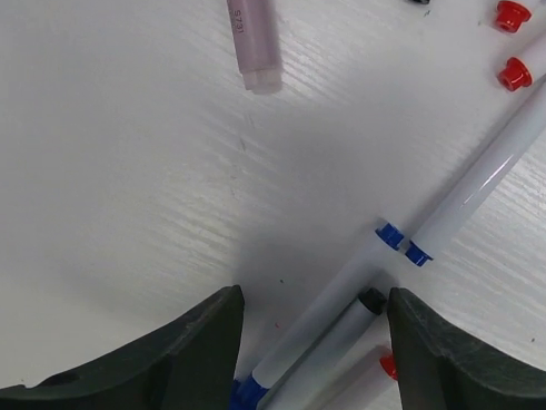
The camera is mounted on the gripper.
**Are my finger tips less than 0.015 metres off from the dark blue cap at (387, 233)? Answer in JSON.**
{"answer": false}

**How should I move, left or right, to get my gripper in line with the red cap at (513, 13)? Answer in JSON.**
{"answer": "right"}

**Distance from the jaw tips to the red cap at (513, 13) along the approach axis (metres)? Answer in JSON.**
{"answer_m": 0.042}

